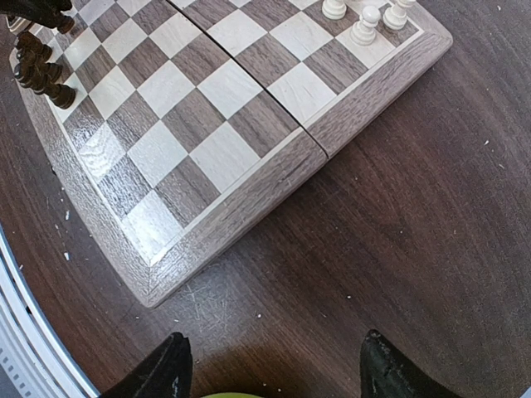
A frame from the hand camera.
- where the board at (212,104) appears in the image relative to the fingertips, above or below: above
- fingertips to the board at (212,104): 1.4 in left; 2.9 in up; 4.1 in forward
